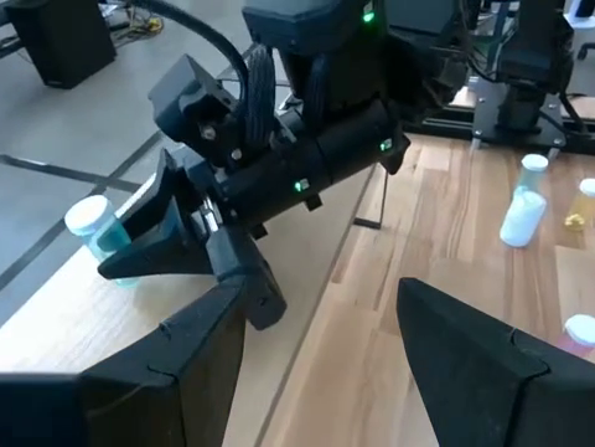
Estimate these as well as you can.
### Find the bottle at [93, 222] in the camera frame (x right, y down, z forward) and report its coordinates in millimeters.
[-114, -2, 228]

